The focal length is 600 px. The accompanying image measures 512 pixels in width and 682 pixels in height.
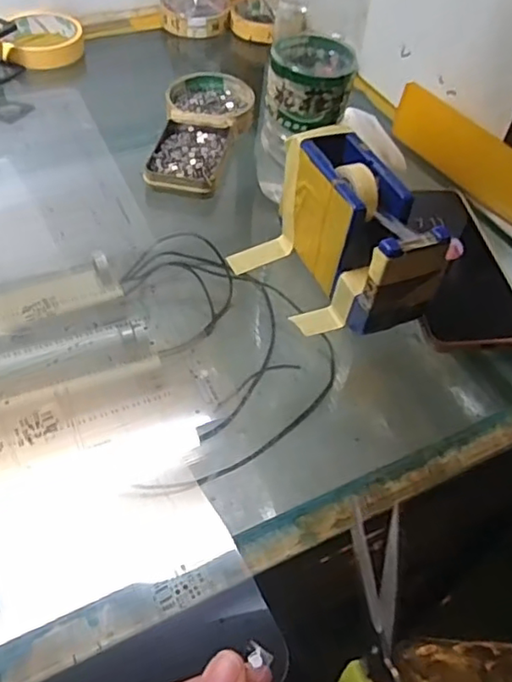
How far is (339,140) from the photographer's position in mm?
427

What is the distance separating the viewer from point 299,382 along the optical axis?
1.930 ft

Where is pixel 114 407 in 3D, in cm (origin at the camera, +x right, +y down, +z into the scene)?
(-8.5, 4.0, 35.3)

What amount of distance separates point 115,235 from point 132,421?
0.571 ft

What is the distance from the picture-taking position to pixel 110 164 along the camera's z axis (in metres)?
0.519

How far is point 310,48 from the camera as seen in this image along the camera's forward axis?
45.6cm

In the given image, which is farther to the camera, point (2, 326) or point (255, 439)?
point (255, 439)

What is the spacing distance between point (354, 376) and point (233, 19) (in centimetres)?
45.2

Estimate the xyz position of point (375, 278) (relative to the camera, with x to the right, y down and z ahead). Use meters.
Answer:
(0.071, -0.037, 0.362)

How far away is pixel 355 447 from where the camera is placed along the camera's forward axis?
54.9 cm

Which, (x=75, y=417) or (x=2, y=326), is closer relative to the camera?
(x=75, y=417)

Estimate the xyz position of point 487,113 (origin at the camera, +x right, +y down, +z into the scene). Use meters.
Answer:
(0.195, -0.192, 0.516)

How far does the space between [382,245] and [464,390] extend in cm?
30.1

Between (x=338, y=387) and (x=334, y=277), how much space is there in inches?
7.79

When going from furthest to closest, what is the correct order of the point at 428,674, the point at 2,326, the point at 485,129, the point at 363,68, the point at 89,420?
the point at 428,674 → the point at 363,68 → the point at 485,129 → the point at 2,326 → the point at 89,420

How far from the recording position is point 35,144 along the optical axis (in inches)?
20.84

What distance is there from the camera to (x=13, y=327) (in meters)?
0.387

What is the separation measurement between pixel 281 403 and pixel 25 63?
17.54 inches

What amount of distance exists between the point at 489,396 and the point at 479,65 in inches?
11.83

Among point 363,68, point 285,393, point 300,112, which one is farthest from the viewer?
point 363,68

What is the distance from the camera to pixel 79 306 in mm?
405

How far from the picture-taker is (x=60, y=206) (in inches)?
18.54

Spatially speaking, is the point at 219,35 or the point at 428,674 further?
the point at 428,674
